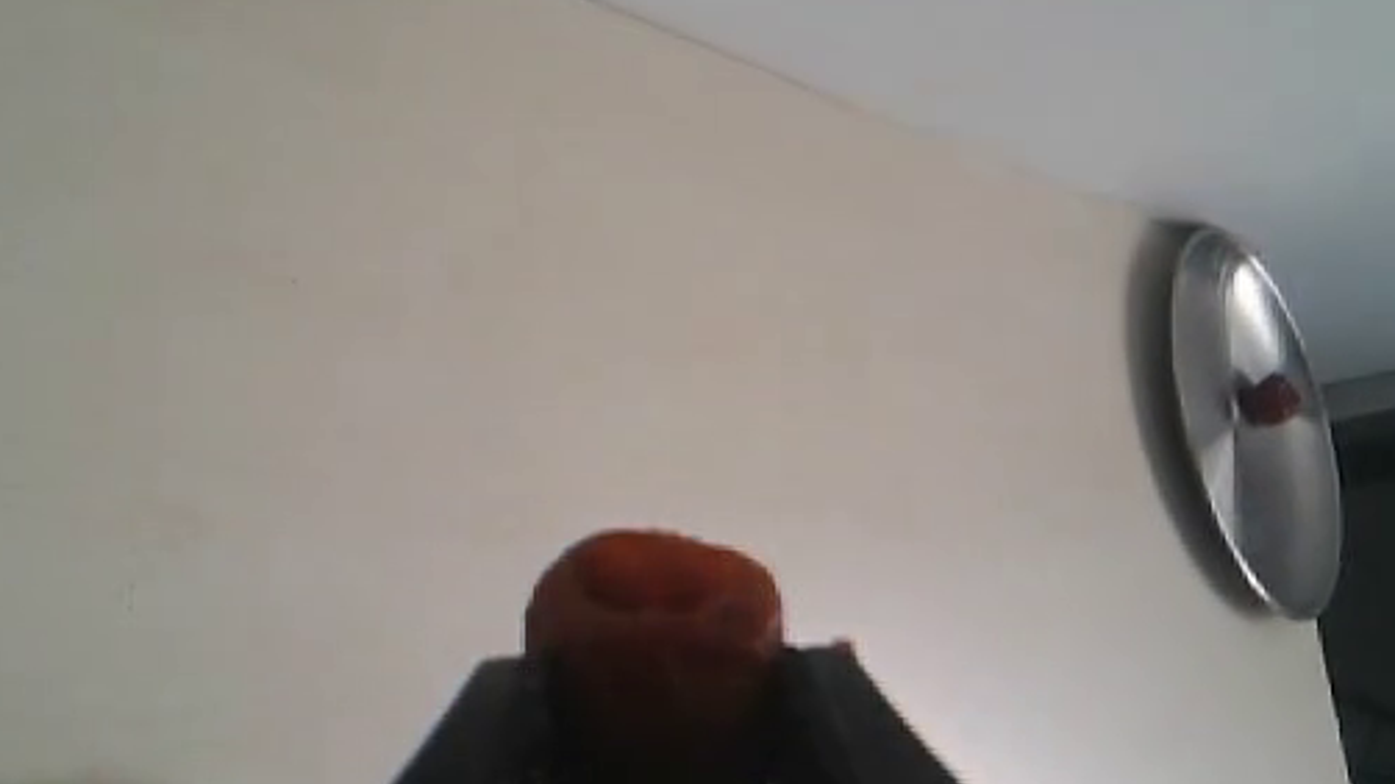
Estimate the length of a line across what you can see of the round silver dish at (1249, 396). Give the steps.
Actual size ≈ 21.5 cm
Edges: (1207, 230), (1304, 618)
Apparent size = sqrt((1304 - 1207)^2 + (618 - 230)^2) = 400 px
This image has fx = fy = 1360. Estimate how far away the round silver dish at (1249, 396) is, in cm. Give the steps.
Depth = focal length * actual size / apparent size = 1360 * 21.5 / 400 = 73.1 cm
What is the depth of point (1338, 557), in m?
0.781
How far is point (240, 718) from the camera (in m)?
0.280
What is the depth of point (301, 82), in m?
0.332
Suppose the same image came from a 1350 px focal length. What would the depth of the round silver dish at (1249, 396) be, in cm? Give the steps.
Depth = focal length * actual size / apparent size = 1350 * 21.5 / 400 = 72.6 cm
